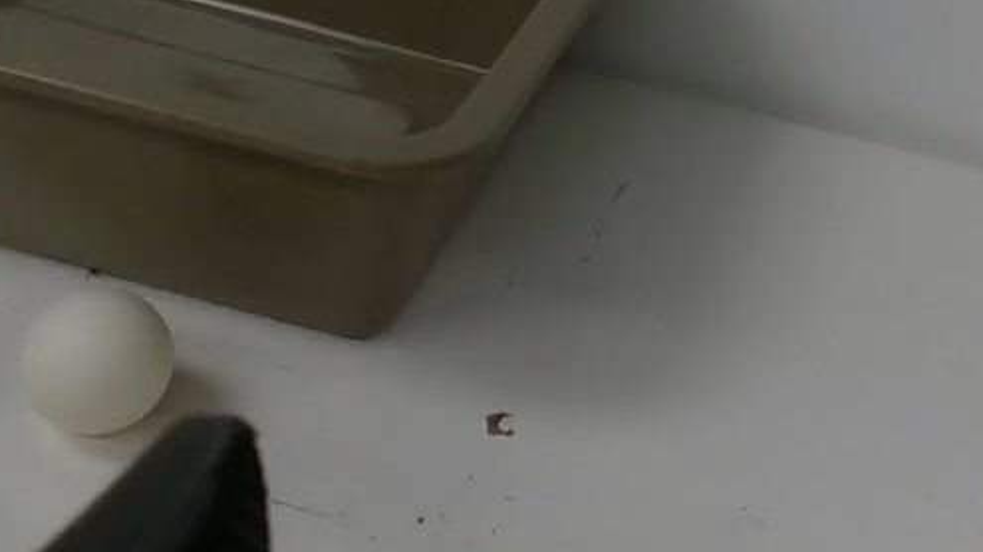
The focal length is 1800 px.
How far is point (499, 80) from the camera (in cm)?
52.4
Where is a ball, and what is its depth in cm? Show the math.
Pixel: (102, 348)
Edges: (22, 362), (173, 362)
Span in the image = 173 − 22 = 151 px
Physical span ≈ 4.0 cm
Distance = focal length × physical span ÷ span in the image = 1800 × 4.0 ÷ 151 = 47.7 cm
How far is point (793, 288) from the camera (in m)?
0.61
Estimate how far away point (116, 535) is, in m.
0.10
